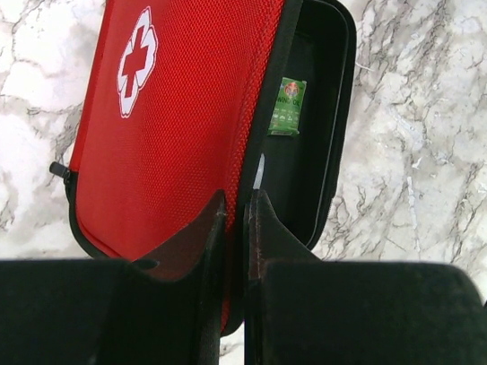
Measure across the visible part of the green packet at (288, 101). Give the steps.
Real span ≈ 6.0 cm
Endpoints: (282, 135), (292, 79)
Span in pixels = √((292 - 282)² + (135 - 79)²) = 57 px
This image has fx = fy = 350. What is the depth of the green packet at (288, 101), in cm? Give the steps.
Distance = focal length · real span / span in pixels = 350 · 6.0 / 57 = 36.8 cm
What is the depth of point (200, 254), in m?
0.081
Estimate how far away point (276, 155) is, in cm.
38.6
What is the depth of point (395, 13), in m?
0.429
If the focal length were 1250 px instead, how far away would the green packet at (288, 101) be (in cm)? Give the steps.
Distance = focal length · real span / span in pixels = 1250 · 6.0 / 57 = 131.6 cm
